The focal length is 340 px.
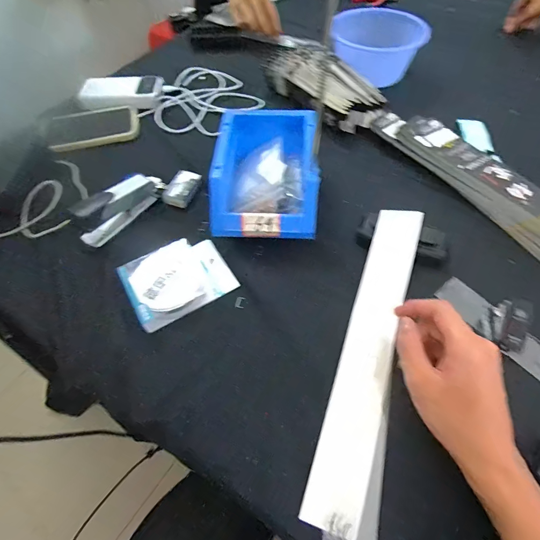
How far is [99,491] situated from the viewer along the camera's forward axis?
0.70 meters

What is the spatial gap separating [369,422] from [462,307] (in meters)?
0.20

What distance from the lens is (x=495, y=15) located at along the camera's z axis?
795mm

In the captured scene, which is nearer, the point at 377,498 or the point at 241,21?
the point at 377,498

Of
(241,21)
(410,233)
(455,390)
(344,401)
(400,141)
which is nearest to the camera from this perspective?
(455,390)

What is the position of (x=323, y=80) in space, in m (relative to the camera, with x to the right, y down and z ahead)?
(0.085, -0.301, 0.541)

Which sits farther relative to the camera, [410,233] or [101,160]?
[101,160]

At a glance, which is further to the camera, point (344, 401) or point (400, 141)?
point (400, 141)

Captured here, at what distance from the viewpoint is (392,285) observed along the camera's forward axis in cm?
38.4

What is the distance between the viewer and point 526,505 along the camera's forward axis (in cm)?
23.6

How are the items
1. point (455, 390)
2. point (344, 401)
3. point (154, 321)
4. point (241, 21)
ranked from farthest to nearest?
point (241, 21) > point (154, 321) > point (344, 401) > point (455, 390)

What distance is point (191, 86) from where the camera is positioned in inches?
24.22

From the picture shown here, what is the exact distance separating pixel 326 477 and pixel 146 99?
0.59 meters

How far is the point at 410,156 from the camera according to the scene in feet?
1.60

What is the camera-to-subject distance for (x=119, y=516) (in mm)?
659

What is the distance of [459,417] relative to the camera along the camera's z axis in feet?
0.86

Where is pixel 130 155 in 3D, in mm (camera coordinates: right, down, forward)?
(-226, -186, 550)

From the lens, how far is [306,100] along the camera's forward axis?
1.766ft

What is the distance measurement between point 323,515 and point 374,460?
0.06 metres

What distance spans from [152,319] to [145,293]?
0.03 meters

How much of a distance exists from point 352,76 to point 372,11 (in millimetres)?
138

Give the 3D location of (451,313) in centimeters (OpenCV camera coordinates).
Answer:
(15.5, 3.7, 29.0)

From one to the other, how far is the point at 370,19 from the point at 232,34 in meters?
0.26
